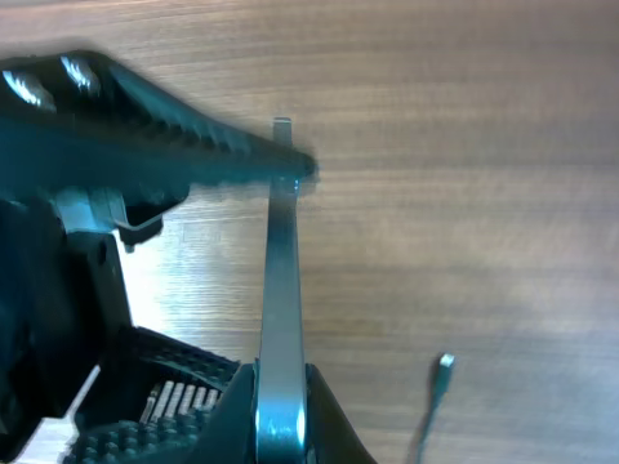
How much farther than the surface at (99, 285) is the surface at (351, 309) from the camera, in m? 0.228 m
Report the point-to-point distance between the surface at (99, 285) and the surface at (455, 281). Report lengths in m. 0.311 m
For this image, determine the depth of the surface at (507, 53). Report lengths in m. 0.440 m
Is it the case that the surface at (560, 270) lies farther from the camera than the surface at (134, 96)? Reply YES or NO. YES
